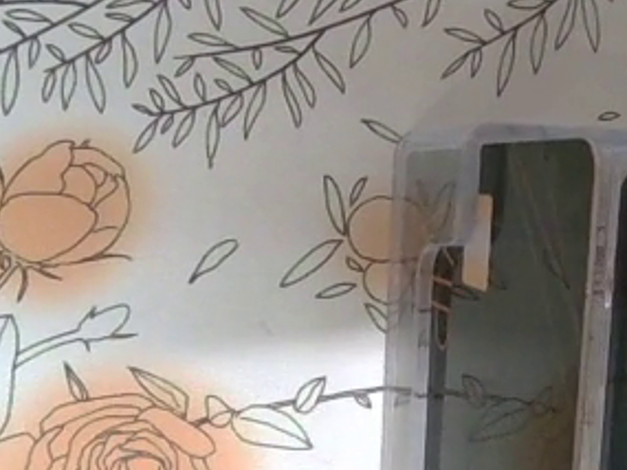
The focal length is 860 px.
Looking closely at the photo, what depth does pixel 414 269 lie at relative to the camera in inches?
5.01

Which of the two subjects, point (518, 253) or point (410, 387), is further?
point (410, 387)

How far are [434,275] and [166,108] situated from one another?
4.4cm

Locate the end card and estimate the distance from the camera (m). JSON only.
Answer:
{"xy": [511, 422], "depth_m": 0.098}

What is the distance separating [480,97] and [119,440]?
0.238 feet

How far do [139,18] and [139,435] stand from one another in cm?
5.9

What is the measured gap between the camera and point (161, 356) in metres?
0.129

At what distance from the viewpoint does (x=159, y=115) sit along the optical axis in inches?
4.98

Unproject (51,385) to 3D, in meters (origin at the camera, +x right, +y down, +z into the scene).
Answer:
(-0.037, 0.022, 0.129)

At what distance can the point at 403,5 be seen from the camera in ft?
0.410

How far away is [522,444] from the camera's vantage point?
9.5 cm

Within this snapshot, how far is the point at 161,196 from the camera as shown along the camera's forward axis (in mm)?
127

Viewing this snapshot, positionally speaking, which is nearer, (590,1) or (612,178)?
(612,178)

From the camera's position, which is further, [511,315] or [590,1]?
[590,1]

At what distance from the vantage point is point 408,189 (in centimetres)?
12.6

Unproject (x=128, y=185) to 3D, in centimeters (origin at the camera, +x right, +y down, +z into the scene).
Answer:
(-2.5, -0.7, 12.7)

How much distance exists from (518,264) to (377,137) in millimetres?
37

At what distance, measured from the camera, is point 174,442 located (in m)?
0.130
